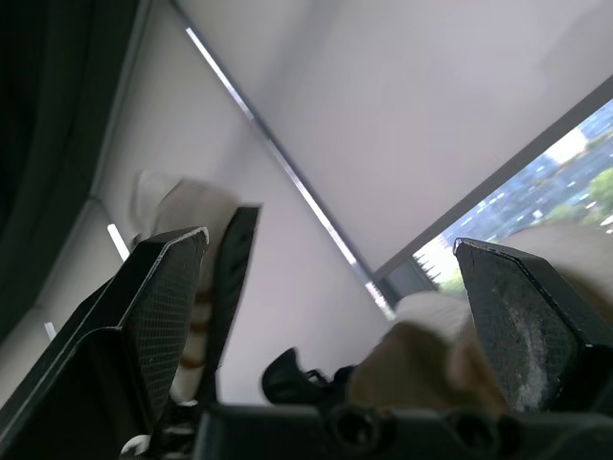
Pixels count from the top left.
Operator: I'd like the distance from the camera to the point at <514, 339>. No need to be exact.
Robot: Roughly 3 inches from the viewpoint.
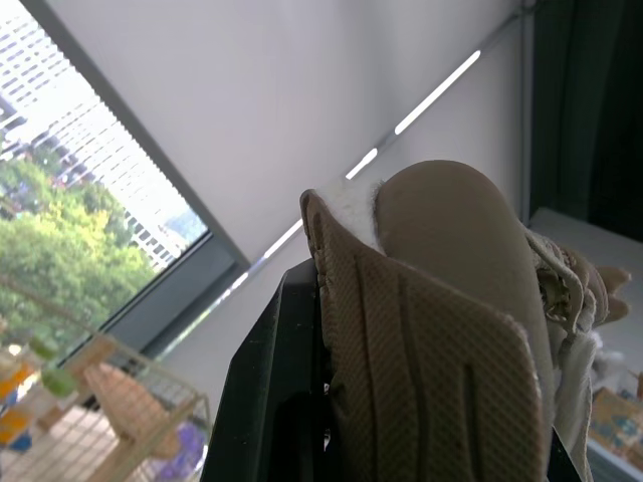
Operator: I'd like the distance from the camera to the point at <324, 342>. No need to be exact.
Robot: Roughly 3 inches from the viewpoint.
